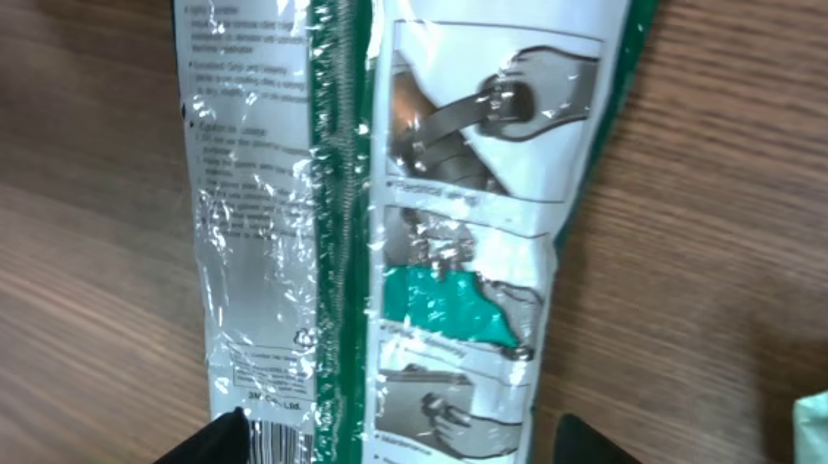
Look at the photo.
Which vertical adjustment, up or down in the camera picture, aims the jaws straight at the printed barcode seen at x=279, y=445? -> Needs to go down.
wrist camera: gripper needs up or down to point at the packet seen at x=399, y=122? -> In the picture, up.
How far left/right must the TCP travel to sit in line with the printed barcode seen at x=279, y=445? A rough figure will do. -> I'd say 0.05 meters to the left.
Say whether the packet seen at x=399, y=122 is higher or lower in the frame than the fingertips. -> In the frame, the packet seen at x=399, y=122 appears higher than the fingertips.
